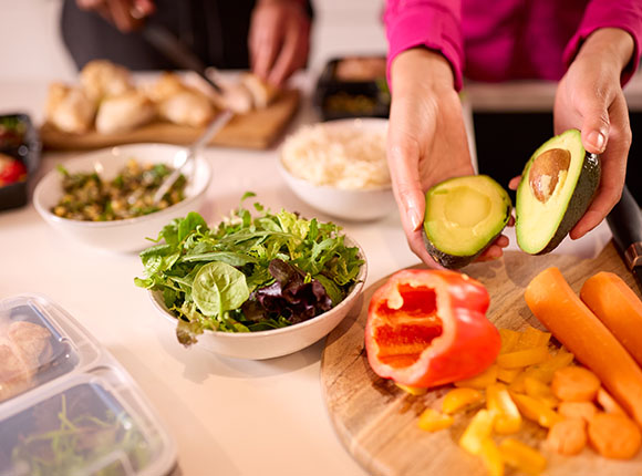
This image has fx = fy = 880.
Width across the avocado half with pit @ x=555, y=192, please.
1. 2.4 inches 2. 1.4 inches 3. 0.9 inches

1

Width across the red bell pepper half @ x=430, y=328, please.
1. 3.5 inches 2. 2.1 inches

1

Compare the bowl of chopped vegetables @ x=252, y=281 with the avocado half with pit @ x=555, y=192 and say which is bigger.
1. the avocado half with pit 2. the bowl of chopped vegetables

2

